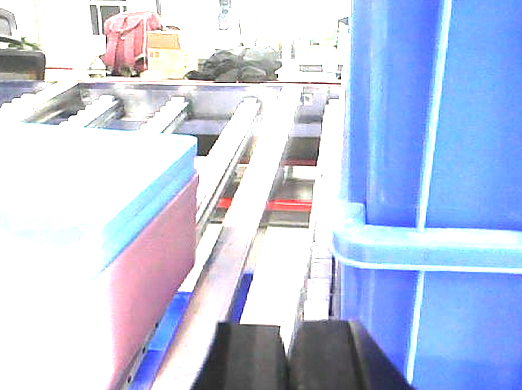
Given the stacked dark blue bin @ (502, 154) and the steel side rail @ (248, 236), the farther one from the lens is the steel side rail.
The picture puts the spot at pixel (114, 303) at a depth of 390 mm.
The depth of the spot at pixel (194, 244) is 540 mm.
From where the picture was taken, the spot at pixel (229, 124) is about 1022 mm away.
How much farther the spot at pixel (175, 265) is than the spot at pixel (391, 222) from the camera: 215 mm.
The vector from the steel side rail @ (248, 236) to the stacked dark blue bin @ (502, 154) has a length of 377 mm.
